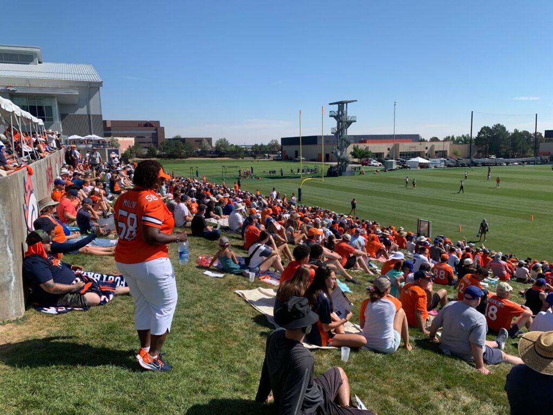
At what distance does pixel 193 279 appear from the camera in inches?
308

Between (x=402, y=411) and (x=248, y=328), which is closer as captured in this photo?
(x=402, y=411)

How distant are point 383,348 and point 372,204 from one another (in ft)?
98.2

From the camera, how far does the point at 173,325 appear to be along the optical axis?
5.46 m

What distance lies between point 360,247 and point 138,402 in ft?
34.4

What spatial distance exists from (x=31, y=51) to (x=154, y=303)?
6844 centimetres

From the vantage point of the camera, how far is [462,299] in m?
6.75

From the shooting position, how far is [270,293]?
7363 mm

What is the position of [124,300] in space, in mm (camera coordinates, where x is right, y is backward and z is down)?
(-2385, -6094, 1462)

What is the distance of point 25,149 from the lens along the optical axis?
1424cm

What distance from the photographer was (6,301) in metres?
4.89

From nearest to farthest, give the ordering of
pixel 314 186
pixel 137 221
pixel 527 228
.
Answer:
pixel 137 221 < pixel 527 228 < pixel 314 186

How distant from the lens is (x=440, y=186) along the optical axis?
46.9 meters

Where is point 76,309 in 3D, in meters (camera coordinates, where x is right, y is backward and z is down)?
(-2.86, -5.54, 1.46)

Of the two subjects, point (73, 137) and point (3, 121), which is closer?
point (3, 121)

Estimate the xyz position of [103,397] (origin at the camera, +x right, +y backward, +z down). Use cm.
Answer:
(-158, -354, 173)

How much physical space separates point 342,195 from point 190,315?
35.7 m

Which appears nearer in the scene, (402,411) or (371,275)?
(402,411)

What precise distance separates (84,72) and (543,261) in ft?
185

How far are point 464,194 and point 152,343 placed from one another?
135 feet

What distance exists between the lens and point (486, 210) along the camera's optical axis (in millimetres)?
30859

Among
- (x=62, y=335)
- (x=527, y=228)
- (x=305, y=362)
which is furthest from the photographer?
(x=527, y=228)

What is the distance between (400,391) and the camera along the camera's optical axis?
444cm
